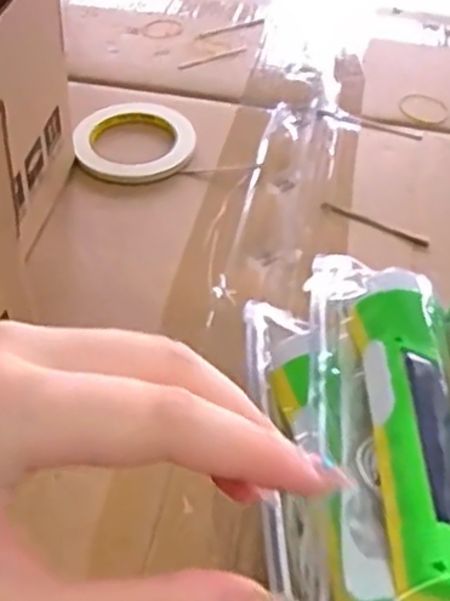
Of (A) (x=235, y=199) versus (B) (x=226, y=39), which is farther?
(B) (x=226, y=39)

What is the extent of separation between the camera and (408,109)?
28.68 inches

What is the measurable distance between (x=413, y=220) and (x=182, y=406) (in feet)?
1.552

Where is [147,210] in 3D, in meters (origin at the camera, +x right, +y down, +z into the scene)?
(-0.064, -0.075, 0.613)

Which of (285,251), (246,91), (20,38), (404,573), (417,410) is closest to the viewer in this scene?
(404,573)

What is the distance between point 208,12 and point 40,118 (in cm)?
40.8

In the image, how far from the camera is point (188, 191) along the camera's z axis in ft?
2.074

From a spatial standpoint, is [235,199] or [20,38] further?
[235,199]

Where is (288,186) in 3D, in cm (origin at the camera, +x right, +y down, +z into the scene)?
(5.3, -9.8, 63.8)

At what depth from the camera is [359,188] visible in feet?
2.069

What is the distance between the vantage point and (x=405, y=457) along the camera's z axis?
391 mm

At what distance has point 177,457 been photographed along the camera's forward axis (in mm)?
186

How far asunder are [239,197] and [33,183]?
0.175 m

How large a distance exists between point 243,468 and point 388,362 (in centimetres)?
25.1

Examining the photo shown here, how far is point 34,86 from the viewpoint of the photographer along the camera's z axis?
20.29 inches

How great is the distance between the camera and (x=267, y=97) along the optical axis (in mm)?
731

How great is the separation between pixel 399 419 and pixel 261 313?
4.42 inches

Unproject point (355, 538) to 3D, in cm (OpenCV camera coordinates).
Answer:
(5.8, 10.4, 38.6)

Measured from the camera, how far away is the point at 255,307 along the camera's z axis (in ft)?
1.581

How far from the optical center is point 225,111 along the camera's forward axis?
0.712 metres

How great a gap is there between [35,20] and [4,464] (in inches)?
15.61

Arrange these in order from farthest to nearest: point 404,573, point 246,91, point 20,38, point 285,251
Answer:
1. point 246,91
2. point 285,251
3. point 20,38
4. point 404,573

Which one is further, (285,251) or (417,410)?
(285,251)
